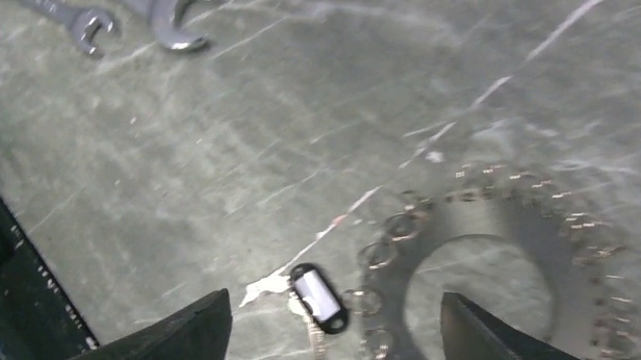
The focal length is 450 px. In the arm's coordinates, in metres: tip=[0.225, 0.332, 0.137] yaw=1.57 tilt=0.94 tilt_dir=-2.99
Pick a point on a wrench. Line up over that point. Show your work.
Wrench: pixel (88, 25)
Going straight down, the gripper lands at: (389, 289)
Offset right in the picture ≈ -0.211 m
Offset up in the picture ≈ 0.185 m
Picture right, in the arm's axes = (cos(yaw), sin(yaw)) = (cos(1.57), sin(1.57)) = (0.001, 1.000)
Picture up, in the arm's axes = (-sin(yaw), cos(yaw)) = (-1.000, 0.001)
Move = offset right × picture right + offset up × picture up = -0.211 × (0.001, 1.000) + 0.185 × (-1.000, 0.001) = (-0.185, -0.211) m
Goal = tip + move = (0.225, 0.332) + (-0.185, -0.211) = (0.040, 0.121) m
Length of the move = √((-0.185)² + (-0.211)²) = 0.281 m
Lined up before moving (within 0.02 m)? 0.281 ≥ 0.02, so no
